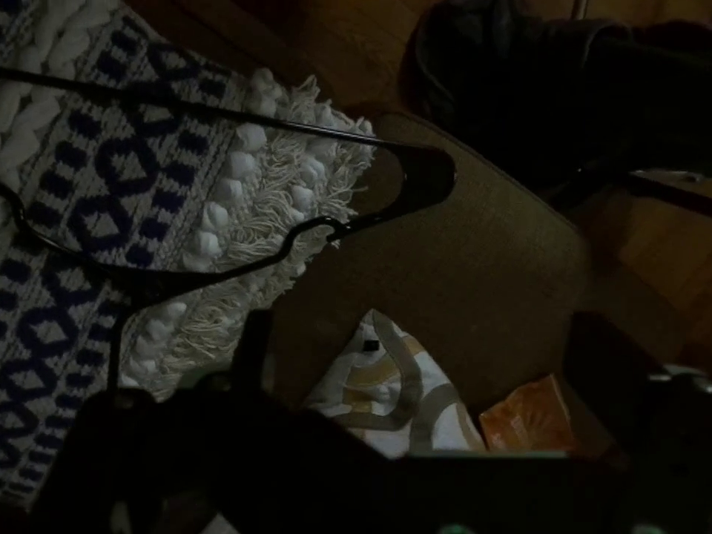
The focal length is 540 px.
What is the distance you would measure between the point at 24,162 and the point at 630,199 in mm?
1156

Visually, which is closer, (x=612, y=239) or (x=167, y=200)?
(x=167, y=200)

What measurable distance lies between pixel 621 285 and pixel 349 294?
0.341 meters

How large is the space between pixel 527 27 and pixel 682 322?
507 mm

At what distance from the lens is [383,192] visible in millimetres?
445

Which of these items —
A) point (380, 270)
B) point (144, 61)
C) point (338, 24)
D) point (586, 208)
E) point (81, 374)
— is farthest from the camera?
point (586, 208)

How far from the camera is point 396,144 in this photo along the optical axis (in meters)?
0.407

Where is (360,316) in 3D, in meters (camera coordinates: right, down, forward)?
(0.005, 0.053, 0.580)

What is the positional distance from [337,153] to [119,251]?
0.170 m

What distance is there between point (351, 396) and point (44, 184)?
35.2 cm

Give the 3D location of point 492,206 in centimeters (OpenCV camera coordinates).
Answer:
(14.2, -6.3, 58.3)

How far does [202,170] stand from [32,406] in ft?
0.703

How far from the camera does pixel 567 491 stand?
8.9cm

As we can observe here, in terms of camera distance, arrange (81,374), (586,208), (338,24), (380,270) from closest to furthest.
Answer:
(81,374) < (380,270) < (338,24) < (586,208)

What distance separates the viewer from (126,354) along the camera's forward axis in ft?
1.283

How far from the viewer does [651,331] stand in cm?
71.6

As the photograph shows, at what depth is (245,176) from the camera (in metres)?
0.366

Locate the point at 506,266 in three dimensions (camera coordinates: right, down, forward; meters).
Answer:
(0.161, 0.000, 0.597)

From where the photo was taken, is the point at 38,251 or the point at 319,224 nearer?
the point at 38,251

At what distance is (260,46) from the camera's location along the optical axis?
46.1 centimetres

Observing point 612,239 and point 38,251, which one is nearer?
point 38,251

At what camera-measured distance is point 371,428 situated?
535 millimetres

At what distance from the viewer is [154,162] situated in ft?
1.153
